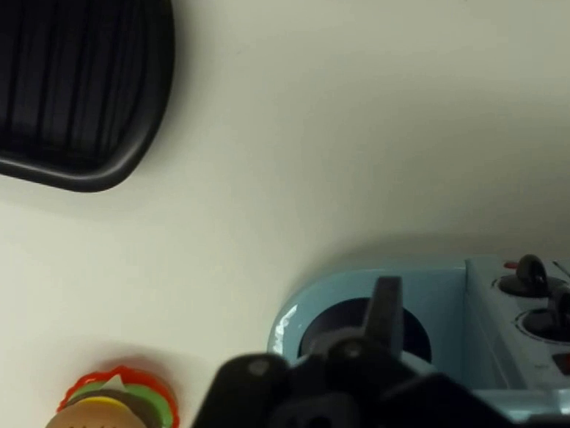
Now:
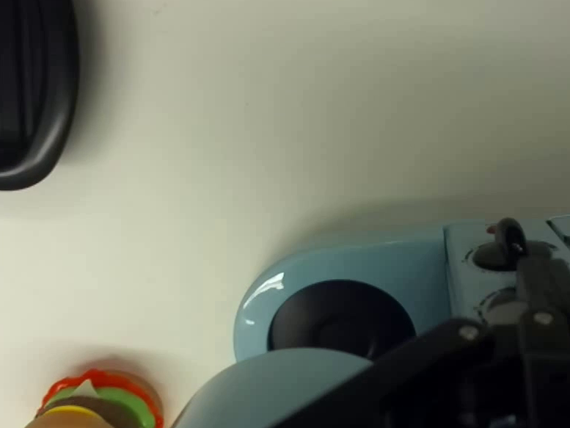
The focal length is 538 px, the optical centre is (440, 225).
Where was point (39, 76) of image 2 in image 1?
[125, 95]
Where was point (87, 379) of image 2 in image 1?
[117, 374]
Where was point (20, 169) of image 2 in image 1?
[98, 174]
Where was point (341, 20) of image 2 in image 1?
[396, 78]
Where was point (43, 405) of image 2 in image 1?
[68, 397]
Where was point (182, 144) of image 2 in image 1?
[241, 167]
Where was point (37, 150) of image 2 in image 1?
[118, 160]
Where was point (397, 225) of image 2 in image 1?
[420, 256]
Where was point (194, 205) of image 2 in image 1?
[243, 221]
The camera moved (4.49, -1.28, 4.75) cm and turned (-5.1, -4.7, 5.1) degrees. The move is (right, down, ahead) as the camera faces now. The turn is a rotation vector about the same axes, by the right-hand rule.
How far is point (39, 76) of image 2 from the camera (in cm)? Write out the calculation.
Match in image 1: (125, 95)
Lens distortion: small
Corrected for the turn = (125, 95) rotated by (5.1, 4.7, -5.1) degrees = (163, 76)
Shift in x = 163 - 39 = 124 px
Pixels from centre = 163 - 440 = -277 px
Depth = (focal length * move right - pixels from centre * move ahead) / shift = (538 * 4.49 - (-277) * 4.75) / 124 = (2415.62 - (-1315.75)) / 124 = 3731.37 / 124 = 30.1 cm
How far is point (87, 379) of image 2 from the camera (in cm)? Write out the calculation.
Match in image 1: (117, 374)
Lens distortion: small
Corrected for the turn = (117, 374) rotated by (5.1, 4.7, -5.1) degrees = (192, 343)
Shift in x = 192 - 87 = 105 px
Pixels from centre = 192 - 440 = -248 px
Depth = (focal length * move right - pixels from centre * move ahead) / shift = (538 * 4.49 - (-248) * 4.75) / 105 = (2415.62 - (-1178)) / 105 = 3593.62 / 105 = 34.2 cm
